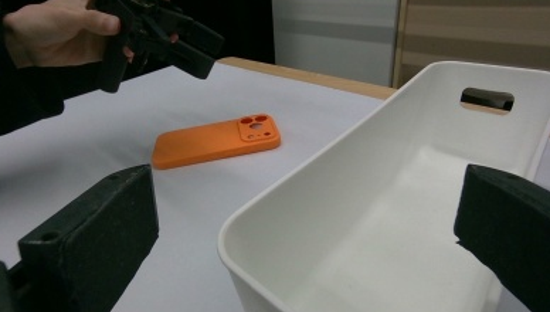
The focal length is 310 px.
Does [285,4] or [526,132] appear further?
[285,4]

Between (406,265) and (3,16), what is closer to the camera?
(406,265)

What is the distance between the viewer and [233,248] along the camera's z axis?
0.138m

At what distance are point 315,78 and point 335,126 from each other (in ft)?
0.792

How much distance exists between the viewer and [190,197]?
11.93 inches

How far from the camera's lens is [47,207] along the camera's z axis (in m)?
0.311

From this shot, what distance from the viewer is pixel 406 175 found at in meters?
0.292

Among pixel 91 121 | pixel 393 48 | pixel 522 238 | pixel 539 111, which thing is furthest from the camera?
pixel 393 48

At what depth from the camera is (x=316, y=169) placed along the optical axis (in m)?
0.176

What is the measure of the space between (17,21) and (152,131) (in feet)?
0.626

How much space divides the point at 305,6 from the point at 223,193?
5.112 ft

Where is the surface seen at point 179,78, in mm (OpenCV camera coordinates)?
(-196, -159, 631)

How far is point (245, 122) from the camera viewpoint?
0.409 m

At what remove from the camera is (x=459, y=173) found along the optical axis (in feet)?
0.939

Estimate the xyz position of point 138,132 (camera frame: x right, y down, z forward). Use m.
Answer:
(-0.193, -0.033, 0.435)

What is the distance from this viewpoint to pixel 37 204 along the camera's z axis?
1.040 feet

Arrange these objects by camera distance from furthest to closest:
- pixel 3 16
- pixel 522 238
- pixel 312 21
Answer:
pixel 312 21 → pixel 3 16 → pixel 522 238

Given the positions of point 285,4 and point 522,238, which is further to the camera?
point 285,4

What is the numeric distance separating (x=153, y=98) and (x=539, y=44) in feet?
4.356

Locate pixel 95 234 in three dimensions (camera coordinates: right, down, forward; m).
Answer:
(-0.036, 0.016, 0.063)

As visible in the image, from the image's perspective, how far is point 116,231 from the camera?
0.070 metres

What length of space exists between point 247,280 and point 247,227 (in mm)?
32

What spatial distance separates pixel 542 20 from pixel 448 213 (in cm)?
124.8
